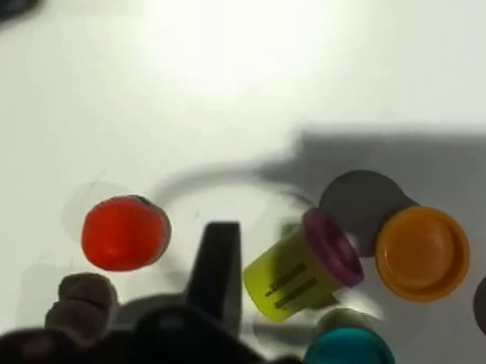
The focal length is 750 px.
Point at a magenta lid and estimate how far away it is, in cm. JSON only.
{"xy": [324, 237], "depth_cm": 41.0}
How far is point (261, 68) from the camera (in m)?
0.442
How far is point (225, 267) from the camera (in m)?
0.135
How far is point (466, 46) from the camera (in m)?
0.439
